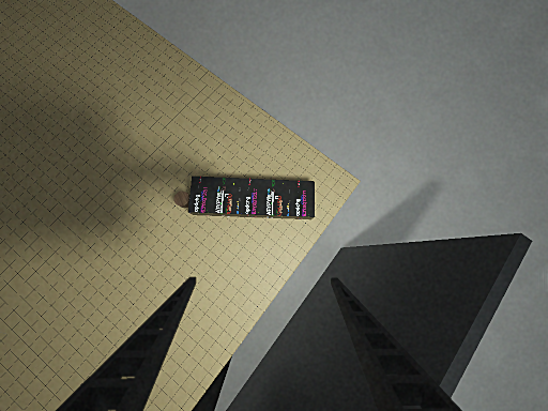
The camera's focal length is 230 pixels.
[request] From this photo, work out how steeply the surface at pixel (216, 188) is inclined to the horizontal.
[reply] 0 degrees
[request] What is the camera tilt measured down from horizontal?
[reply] 78 degrees
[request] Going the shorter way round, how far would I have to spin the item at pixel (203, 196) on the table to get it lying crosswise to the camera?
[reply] 2 degrees
